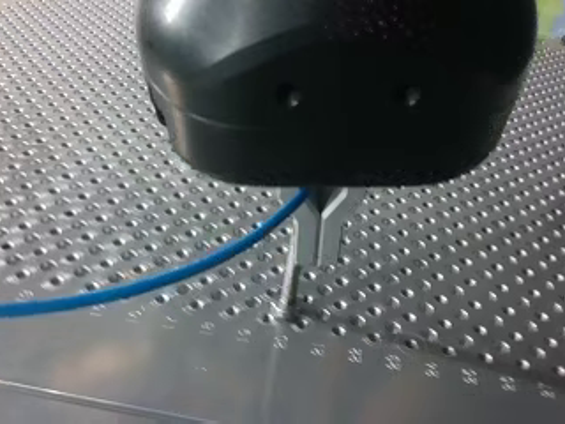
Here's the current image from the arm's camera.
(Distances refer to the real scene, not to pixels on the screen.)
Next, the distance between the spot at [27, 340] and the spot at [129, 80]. 0.321 m
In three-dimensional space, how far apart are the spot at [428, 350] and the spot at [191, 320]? 0.128 m
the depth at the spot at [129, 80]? 0.521 m
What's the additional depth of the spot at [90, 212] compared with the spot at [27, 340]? 0.086 m
